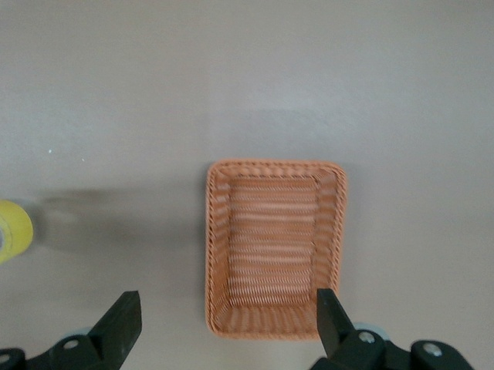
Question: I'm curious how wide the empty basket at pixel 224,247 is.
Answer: The estimated width of the empty basket at pixel 224,247 is 25 centimetres.

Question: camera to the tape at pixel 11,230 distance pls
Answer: The camera's distance to the tape at pixel 11,230 comes out to 50 centimetres.

